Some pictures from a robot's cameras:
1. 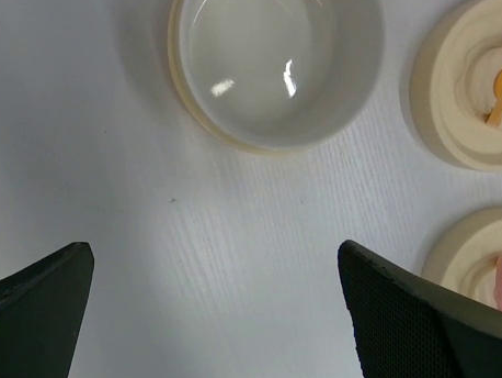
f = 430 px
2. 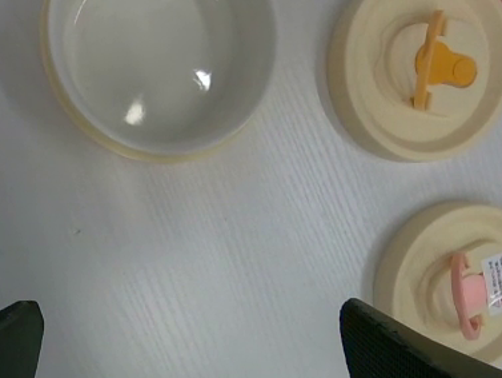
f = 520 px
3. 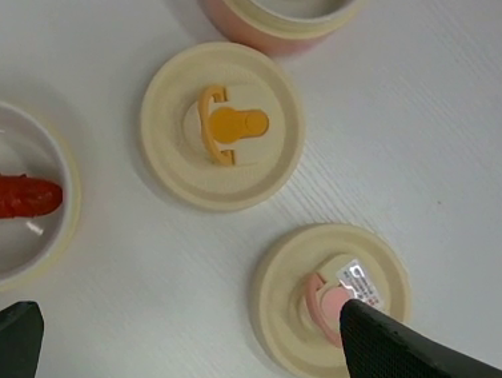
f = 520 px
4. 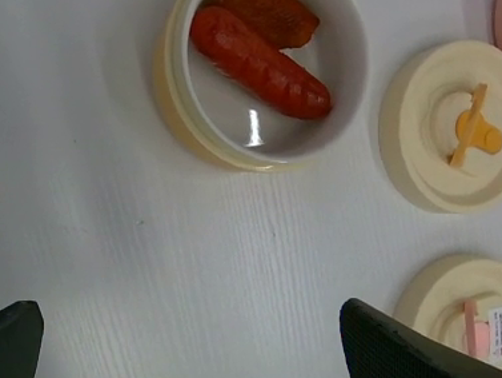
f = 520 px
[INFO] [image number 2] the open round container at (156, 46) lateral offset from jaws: left: 0.7 in
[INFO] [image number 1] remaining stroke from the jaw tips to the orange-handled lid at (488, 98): 5.8 in
